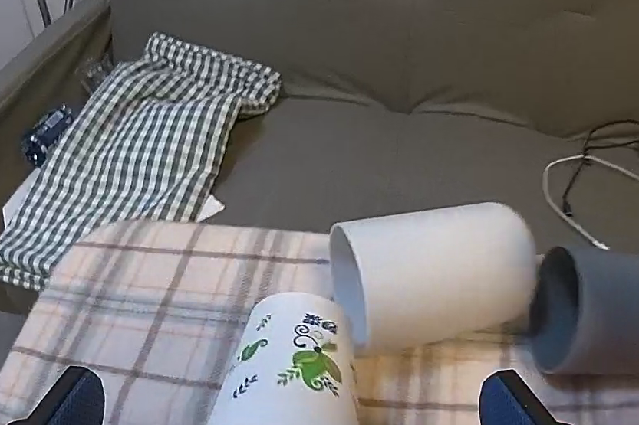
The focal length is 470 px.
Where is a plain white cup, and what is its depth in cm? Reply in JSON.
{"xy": [420, 277], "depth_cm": 21.0}
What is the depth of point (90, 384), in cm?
9.9
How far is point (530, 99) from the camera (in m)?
0.73
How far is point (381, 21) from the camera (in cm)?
71.8
